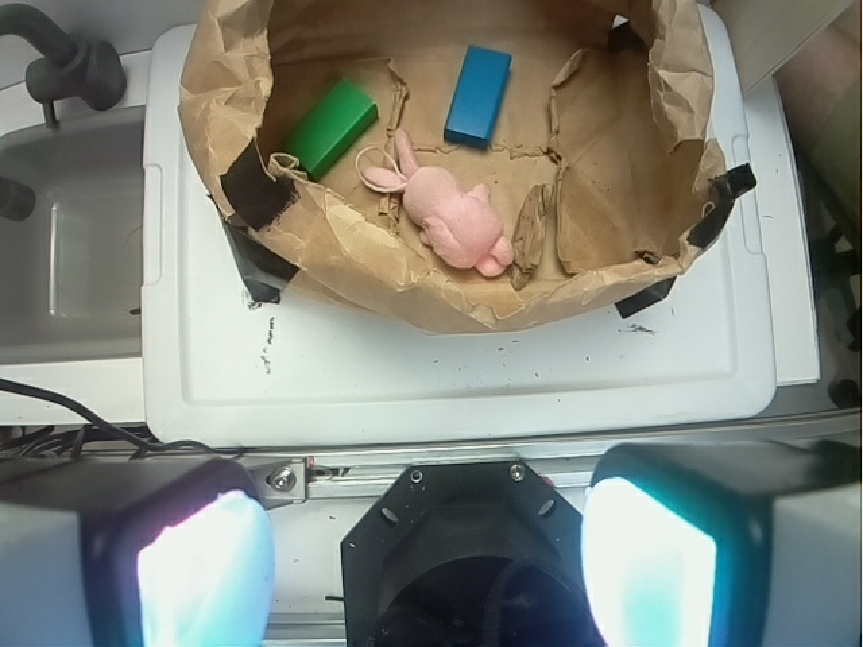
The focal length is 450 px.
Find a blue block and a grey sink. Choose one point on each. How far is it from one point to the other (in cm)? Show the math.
Blue block: at (479, 96), depth ≈ 27.9 cm
Grey sink: at (68, 241), depth ≈ 30.2 cm
Offset across the image ≈ 30.2 cm
Depth offset = 30.2 − 27.9 = 2.3 cm
Straight-line distance = √(offset across the image² + depth offset²) = √(30.2² + 2.3²) = 30.3 cm
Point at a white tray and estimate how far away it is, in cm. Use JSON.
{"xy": [473, 365], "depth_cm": 28.4}
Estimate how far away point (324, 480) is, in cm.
28.2
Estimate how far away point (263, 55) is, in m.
0.195
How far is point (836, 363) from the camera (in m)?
0.282
